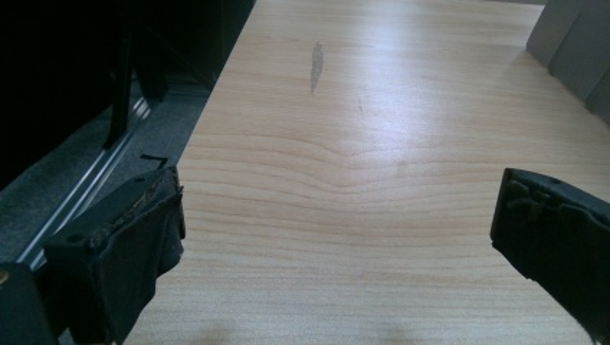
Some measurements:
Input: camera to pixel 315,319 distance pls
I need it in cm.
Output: 11.9 centimetres
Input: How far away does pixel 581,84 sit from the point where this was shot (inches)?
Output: 10.0 inches
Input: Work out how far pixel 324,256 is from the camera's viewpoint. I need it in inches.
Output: 5.4 inches
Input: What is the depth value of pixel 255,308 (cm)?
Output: 12.0 centimetres
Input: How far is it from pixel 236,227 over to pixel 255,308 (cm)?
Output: 3.9 centimetres
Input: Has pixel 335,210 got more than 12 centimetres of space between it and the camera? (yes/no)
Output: yes
